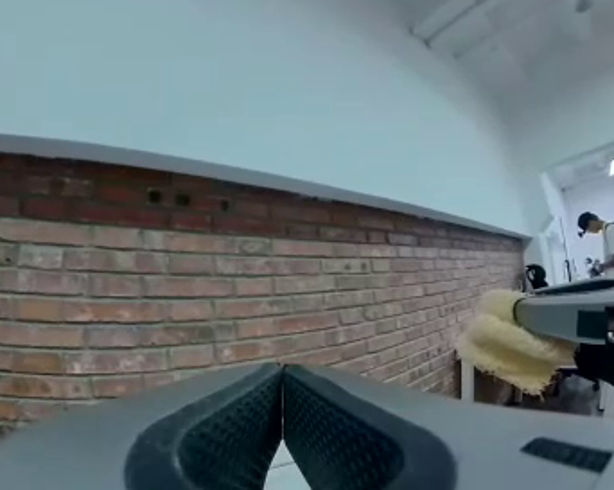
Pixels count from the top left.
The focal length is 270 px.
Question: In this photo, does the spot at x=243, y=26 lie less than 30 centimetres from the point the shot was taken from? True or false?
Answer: False

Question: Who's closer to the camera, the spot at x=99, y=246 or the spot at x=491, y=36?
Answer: The spot at x=99, y=246

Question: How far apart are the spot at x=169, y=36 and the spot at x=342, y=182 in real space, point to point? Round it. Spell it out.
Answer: Sixty-five centimetres

